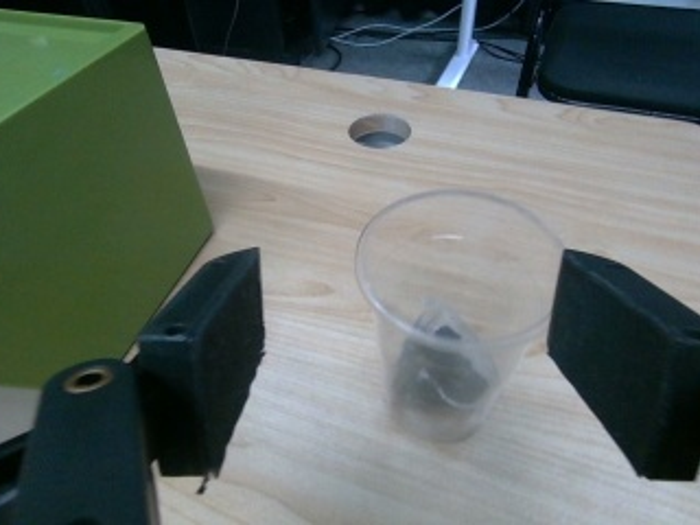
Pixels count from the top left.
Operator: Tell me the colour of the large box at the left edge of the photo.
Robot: The box is green.
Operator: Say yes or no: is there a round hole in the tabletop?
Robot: Yes, there is.
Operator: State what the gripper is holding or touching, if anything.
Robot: Nothing yet
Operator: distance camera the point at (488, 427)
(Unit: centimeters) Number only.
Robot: 21.2
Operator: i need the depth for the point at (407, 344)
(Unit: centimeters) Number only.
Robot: 15.1
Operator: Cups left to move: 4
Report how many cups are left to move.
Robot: 4 cups
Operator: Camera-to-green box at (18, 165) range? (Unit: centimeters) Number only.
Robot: 17.0
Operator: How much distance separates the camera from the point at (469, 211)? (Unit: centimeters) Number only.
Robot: 17.8
